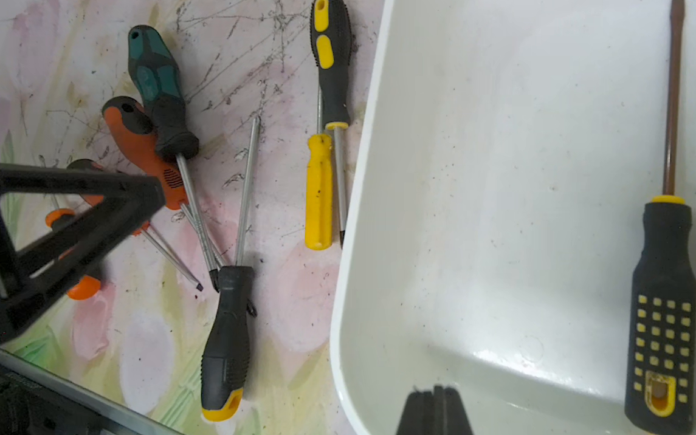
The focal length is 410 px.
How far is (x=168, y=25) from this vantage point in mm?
373

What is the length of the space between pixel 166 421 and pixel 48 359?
0.477 ft

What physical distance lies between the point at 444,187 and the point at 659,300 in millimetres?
120

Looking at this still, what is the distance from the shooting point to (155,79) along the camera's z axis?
334 mm

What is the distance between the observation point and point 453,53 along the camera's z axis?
232 mm

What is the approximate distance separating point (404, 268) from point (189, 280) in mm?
181

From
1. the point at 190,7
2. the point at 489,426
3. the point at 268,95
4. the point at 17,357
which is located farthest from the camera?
the point at 17,357

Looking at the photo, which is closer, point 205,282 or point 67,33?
point 205,282

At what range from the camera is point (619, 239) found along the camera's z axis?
18.4 centimetres

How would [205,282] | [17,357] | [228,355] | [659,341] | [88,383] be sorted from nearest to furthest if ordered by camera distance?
[659,341] < [228,355] < [205,282] < [88,383] < [17,357]

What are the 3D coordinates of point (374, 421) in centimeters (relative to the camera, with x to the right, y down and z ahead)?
(1.3, 8.2, 18.6)

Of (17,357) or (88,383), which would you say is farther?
(17,357)

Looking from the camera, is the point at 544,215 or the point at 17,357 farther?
the point at 17,357

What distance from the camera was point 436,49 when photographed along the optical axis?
0.737 ft

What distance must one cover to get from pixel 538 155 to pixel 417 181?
0.225 feet

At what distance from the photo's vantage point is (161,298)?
354mm

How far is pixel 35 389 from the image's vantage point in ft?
1.338

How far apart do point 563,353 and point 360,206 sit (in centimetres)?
12.5

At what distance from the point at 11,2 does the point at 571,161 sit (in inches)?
23.45

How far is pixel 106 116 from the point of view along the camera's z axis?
0.351m

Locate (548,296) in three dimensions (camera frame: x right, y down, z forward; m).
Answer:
(0.105, 0.039, 0.201)

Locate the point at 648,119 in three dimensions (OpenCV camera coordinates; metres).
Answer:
(0.151, -0.046, 0.178)

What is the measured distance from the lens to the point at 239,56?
32.9 cm
